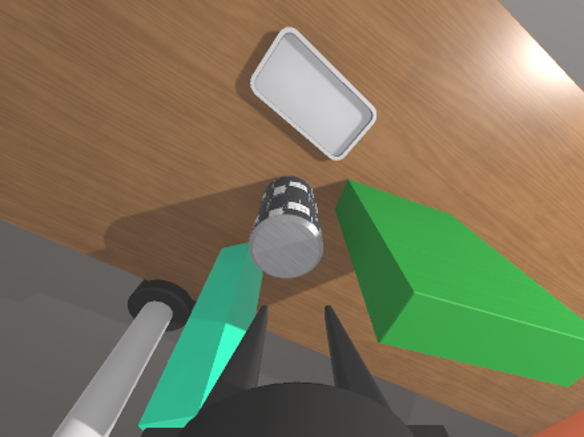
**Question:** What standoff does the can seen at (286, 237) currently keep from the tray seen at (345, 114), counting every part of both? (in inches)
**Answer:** 1.6 inches

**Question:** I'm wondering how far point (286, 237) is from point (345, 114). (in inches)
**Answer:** 6.3 inches

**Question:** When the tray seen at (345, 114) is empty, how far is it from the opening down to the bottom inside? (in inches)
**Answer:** 0.3 inches

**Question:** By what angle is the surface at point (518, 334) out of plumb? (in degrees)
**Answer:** 90°

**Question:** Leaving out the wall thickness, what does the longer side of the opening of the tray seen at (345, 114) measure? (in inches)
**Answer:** 4.7 inches

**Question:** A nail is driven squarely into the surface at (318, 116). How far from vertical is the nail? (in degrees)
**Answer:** 0°

